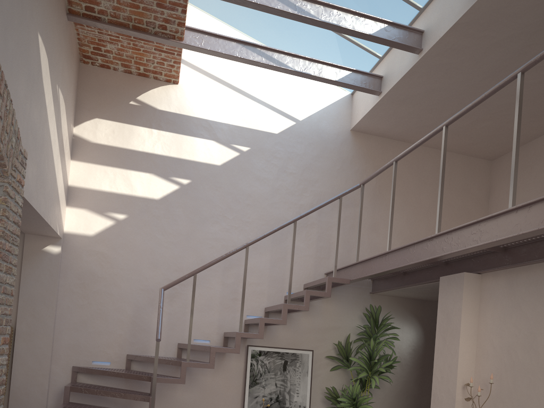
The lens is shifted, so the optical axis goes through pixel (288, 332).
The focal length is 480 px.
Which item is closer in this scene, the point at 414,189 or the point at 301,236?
the point at 301,236

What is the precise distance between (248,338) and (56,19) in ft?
12.1

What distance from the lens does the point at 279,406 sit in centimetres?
622

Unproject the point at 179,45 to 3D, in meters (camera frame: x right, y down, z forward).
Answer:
(-1.17, -3.09, 5.18)

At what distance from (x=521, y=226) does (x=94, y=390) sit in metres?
4.31

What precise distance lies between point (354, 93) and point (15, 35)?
4.52m

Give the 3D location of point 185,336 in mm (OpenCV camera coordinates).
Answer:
(-1298, 49, 6057)

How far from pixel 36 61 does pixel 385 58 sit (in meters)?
3.87

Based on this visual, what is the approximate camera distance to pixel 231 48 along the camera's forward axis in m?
5.31

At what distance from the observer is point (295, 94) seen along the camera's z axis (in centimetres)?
648

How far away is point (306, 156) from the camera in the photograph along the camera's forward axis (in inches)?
256

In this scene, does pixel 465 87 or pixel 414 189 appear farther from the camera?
pixel 414 189

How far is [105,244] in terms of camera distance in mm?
5804

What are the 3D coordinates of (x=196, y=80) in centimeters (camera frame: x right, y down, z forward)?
(-116, -320, 611)

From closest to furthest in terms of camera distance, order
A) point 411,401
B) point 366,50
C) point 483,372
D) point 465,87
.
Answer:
1. point 483,372
2. point 465,87
3. point 366,50
4. point 411,401

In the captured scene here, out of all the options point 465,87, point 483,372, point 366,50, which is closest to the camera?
point 483,372

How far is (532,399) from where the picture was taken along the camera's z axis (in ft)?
12.5

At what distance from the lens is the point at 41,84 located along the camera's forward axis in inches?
162

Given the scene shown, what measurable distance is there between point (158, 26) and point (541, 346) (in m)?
4.85

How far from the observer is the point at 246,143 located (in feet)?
20.6

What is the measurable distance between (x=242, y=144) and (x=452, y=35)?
9.10 ft

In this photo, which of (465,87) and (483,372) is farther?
(465,87)

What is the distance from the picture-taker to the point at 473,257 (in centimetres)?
466
